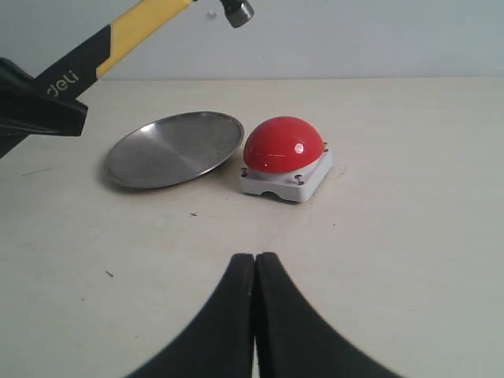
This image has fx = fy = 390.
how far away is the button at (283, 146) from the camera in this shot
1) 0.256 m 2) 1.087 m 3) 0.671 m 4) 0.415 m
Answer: 4
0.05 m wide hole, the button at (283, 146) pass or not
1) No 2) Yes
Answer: 1
